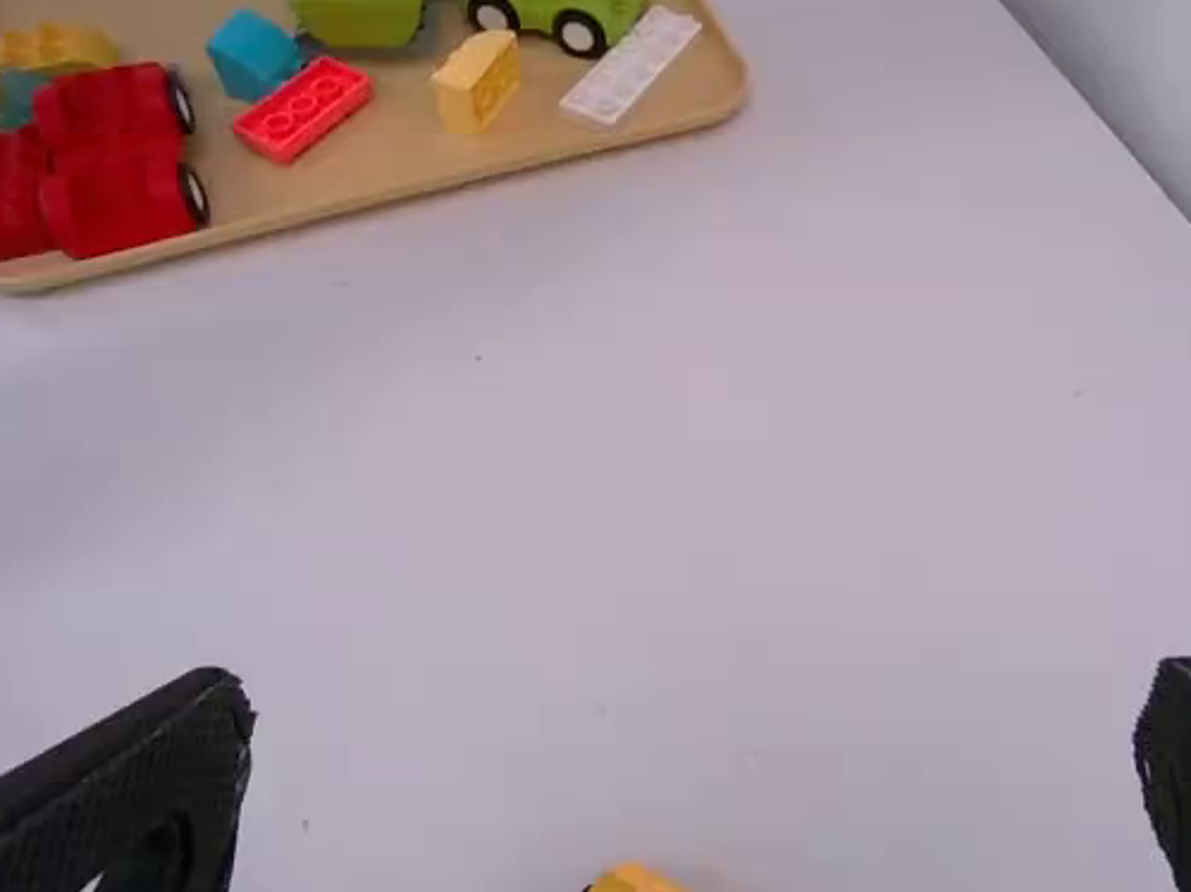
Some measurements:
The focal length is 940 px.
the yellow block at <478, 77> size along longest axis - 0.054 meters
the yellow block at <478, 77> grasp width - 0.035 meters
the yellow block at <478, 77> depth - 0.449 meters
